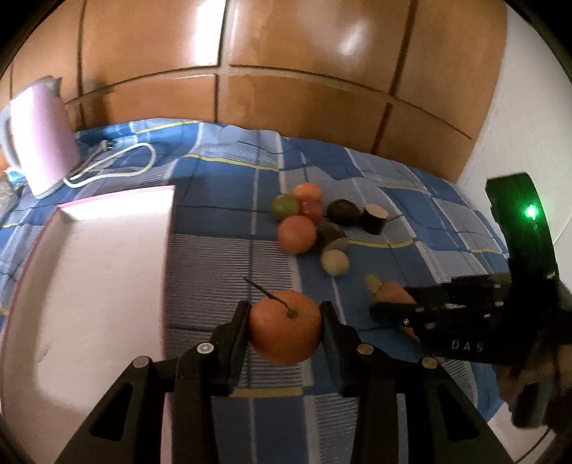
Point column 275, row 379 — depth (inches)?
approx. 5.3 inches
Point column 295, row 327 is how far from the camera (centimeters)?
approx. 9.4 centimeters
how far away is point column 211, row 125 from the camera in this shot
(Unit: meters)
approx. 0.384 meters
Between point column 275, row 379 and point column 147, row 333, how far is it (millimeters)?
approx. 101 millimeters
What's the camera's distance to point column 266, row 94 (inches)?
approx. 14.8 inches
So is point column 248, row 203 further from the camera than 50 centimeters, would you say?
no
